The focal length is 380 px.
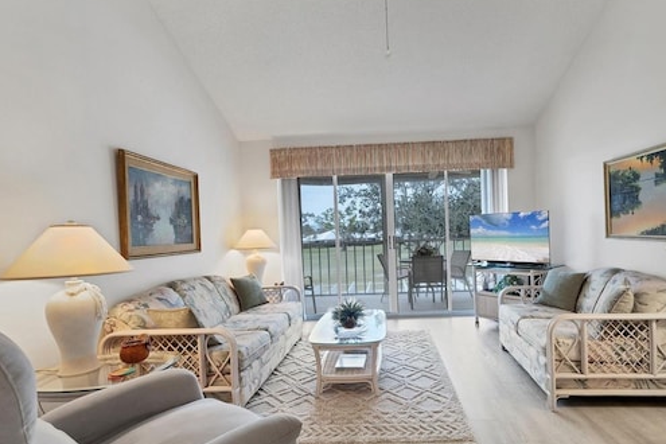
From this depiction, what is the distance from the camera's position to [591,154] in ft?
12.2

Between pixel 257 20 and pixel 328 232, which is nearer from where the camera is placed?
pixel 257 20

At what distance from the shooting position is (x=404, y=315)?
524cm

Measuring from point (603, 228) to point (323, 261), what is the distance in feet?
11.5

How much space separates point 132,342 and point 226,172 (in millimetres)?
3243

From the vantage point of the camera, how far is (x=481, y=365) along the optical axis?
3.26 meters

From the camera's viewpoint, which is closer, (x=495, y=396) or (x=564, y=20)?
(x=495, y=396)

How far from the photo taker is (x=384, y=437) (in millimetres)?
2193

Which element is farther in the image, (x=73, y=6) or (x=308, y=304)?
(x=308, y=304)

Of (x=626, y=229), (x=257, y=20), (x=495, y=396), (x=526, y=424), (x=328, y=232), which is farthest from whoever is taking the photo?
(x=328, y=232)

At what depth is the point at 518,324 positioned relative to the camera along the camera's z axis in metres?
3.03

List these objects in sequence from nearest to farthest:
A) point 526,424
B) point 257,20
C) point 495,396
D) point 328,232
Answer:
point 526,424 → point 495,396 → point 257,20 → point 328,232

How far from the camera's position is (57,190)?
255 centimetres

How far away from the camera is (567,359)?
94.8 inches

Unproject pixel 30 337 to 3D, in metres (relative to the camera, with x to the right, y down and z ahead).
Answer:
(-1.70, 0.66, 2.30)

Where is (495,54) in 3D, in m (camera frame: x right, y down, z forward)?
(1.69, -1.72, 3.93)

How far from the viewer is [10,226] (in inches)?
87.9

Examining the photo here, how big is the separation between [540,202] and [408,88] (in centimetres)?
236

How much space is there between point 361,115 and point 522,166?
7.52 ft

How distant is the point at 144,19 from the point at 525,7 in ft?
11.0

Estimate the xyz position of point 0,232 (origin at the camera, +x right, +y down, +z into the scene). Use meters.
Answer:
(-1.73, 0.06, 2.18)

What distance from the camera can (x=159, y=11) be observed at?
3.68m

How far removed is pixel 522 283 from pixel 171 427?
3.93 meters
